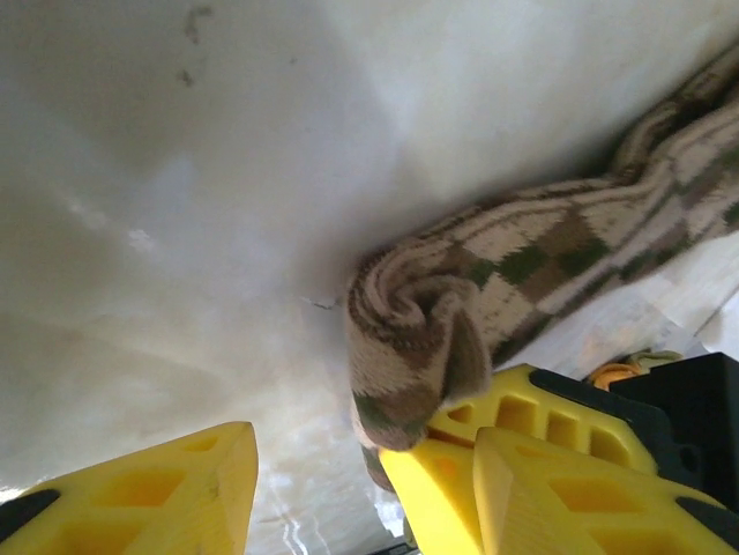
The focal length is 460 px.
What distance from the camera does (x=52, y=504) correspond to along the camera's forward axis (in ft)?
0.20

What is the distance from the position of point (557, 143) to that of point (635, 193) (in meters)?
0.02

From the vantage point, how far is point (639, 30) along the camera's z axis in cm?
8.5

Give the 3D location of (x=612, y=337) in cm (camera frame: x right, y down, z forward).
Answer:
(15.5, 3.4, 27.8)

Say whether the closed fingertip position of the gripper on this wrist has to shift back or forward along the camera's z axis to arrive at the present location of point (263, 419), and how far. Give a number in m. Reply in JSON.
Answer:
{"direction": "forward", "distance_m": 0.022}

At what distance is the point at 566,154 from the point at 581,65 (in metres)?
0.02

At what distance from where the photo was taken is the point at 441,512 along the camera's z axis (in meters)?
0.11

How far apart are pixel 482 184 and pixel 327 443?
0.10 metres

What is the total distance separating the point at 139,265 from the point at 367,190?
1.48 inches

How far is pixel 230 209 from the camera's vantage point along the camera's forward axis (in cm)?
6.5

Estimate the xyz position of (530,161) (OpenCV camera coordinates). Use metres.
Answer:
(0.036, -0.026, 0.097)

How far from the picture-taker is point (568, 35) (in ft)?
0.25

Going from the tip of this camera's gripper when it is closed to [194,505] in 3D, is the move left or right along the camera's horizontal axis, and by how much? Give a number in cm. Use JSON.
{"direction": "left", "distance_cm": 2.4}

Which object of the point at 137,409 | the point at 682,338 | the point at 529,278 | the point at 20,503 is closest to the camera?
the point at 20,503

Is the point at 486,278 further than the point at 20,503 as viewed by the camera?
Yes

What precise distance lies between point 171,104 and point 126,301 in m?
0.03

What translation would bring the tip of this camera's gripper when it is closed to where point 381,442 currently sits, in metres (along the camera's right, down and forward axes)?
(0.004, 0.002, 0.010)

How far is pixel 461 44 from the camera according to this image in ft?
0.22

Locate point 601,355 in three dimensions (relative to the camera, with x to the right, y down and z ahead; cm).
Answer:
(15.8, 4.9, 29.9)

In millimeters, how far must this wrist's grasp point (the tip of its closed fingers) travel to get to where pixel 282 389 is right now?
27

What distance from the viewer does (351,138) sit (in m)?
0.07

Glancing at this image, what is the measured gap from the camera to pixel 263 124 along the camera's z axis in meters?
0.06

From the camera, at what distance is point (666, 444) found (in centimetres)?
11.7

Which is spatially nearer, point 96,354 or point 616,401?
point 96,354

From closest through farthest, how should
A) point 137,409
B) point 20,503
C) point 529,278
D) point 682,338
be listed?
point 20,503 → point 137,409 → point 529,278 → point 682,338

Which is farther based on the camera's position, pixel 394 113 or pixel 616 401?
pixel 616 401

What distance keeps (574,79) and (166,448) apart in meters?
0.10
